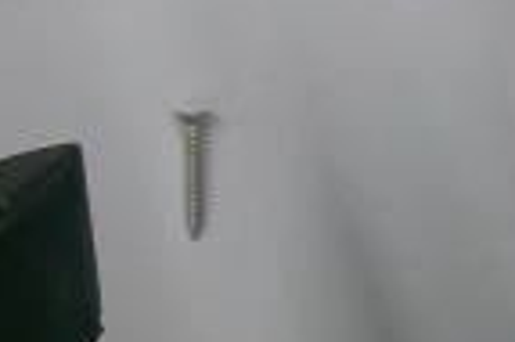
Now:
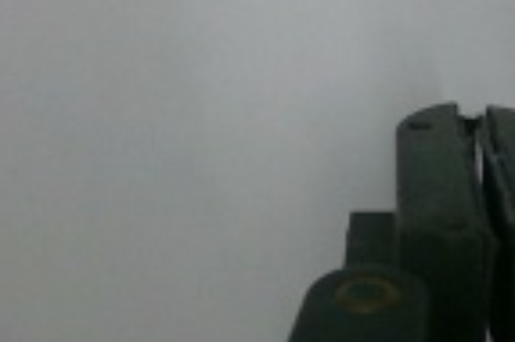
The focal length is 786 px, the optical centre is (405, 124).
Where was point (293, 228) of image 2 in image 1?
[125, 231]
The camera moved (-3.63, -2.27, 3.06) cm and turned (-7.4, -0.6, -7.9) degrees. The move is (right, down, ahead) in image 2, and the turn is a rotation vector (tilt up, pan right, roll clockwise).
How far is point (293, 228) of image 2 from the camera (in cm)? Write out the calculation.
Same point in image 1: (125, 231)
Lens distortion: small
With the camera's turn undone = (125, 231) rotated by (7.4, 0.6, 7.9) degrees = (131, 91)
Shift in x = 131 − 293 = -162 px
Pixels from centre = 131 − 405 = -274 px
Depth = (focal length × move right − pixels from centre × move ahead) ÷ shift = (786 × (-3.63) − (-274) × 3.06) ÷ (-162) = (-2853.18 − (-838.44)) ÷ (-162) = -2014.74 ÷ (-162) = 12.4 cm
